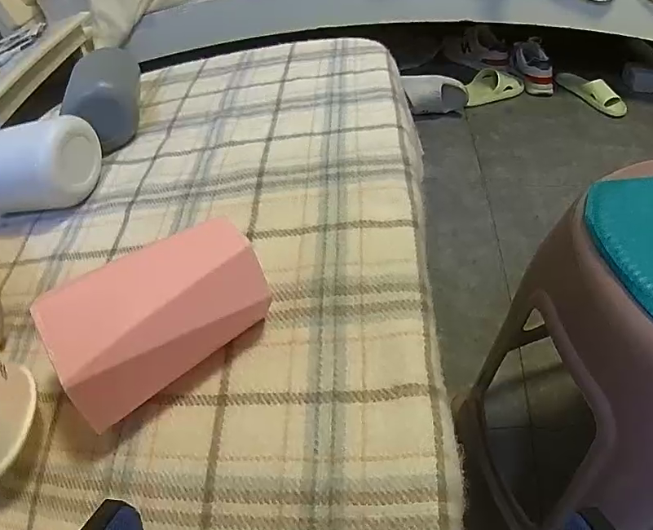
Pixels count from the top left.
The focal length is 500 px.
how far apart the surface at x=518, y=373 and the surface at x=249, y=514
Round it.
65 cm.
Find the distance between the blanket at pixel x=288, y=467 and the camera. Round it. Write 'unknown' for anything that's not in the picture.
18 cm.
